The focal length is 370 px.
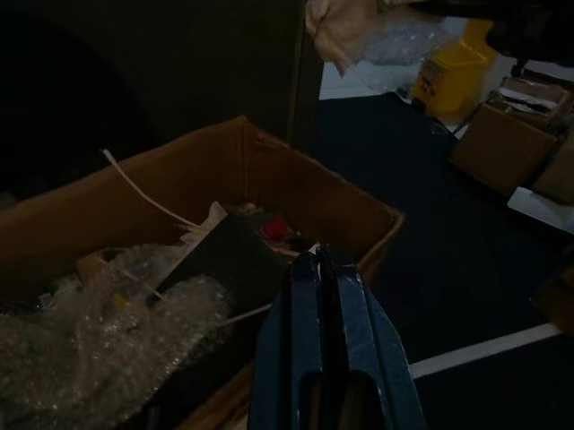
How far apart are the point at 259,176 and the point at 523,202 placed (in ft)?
3.180

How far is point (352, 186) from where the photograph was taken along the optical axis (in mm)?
465

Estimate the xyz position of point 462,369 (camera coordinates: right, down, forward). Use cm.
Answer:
(39.5, 35.9, 83.9)

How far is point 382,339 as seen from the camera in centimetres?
7.0

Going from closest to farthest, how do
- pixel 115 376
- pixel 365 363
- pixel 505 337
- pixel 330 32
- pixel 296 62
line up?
1. pixel 365 363
2. pixel 330 32
3. pixel 115 376
4. pixel 296 62
5. pixel 505 337

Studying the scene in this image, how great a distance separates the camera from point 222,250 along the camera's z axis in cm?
36.5

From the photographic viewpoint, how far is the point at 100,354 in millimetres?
281

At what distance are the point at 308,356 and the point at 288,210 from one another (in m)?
0.492

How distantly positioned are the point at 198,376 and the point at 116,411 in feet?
0.203

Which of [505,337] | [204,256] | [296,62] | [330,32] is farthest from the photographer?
[505,337]

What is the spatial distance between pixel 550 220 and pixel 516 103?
37.2 cm

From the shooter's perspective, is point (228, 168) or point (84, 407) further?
point (228, 168)

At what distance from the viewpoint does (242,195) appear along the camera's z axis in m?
0.608

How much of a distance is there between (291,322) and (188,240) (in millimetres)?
355

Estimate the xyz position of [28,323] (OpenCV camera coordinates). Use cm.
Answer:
(-21.1, 8.8, 29.3)

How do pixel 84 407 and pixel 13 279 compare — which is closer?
pixel 84 407

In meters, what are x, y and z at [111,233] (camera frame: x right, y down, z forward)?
(-0.222, 0.024, 0.452)

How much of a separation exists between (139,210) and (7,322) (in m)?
0.201

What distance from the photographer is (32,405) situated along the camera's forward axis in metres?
0.261

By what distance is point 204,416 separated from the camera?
27.1 centimetres

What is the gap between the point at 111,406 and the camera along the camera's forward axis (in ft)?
0.883

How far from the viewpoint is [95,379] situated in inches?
10.81

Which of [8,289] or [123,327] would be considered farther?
[8,289]
